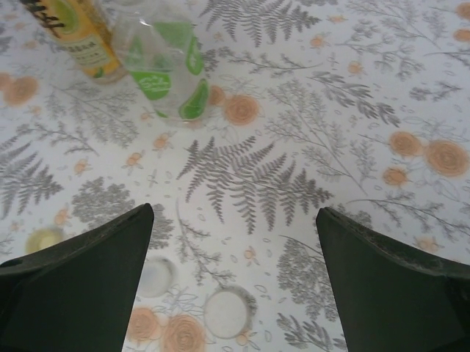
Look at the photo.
(1) Turn this picture through a full turn: is the bottle near (72, 22) then on the left or right of it? Return JSON.
Solution: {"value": "left"}
(2) If arms enter from the left and right edges of the photo and the nearer arm always does the grasp, should the left arm take the bottle near (72, 22)? Return JSON.
Solution: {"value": "yes"}
